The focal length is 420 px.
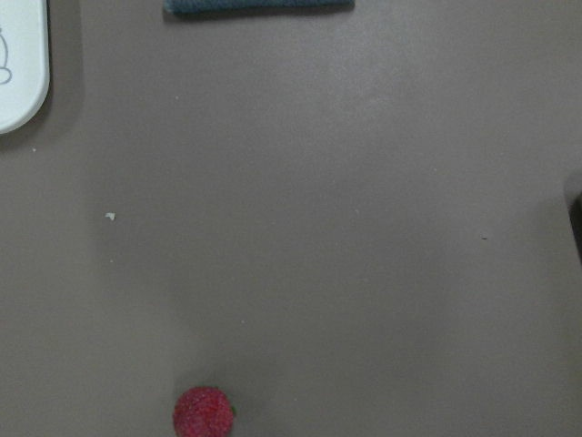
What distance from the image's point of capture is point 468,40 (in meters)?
0.257

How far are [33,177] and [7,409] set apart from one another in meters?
0.139

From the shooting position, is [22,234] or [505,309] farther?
[22,234]

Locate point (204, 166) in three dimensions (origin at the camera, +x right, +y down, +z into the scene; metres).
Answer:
(-0.054, -0.031, 0.256)

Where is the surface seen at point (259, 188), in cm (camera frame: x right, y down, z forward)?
(-2.0, -1.7, 25.3)

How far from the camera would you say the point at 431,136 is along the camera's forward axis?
25.1cm

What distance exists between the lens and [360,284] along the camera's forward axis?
0.797 feet

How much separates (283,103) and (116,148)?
0.350ft

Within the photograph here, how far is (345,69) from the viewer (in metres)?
0.259

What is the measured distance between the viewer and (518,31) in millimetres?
256

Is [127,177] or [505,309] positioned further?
[127,177]

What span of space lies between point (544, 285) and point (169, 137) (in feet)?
0.774

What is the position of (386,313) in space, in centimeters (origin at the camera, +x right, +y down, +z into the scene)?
(5.4, 5.5, 24.0)

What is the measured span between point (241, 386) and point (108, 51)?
223 mm

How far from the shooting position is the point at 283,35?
0.865 feet

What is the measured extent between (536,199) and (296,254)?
14.2cm

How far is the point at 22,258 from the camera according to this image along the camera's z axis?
0.839ft

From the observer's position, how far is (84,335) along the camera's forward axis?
248mm

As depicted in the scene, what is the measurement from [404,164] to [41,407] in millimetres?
256

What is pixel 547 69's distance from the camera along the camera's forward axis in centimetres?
25.2

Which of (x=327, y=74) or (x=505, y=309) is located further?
(x=327, y=74)
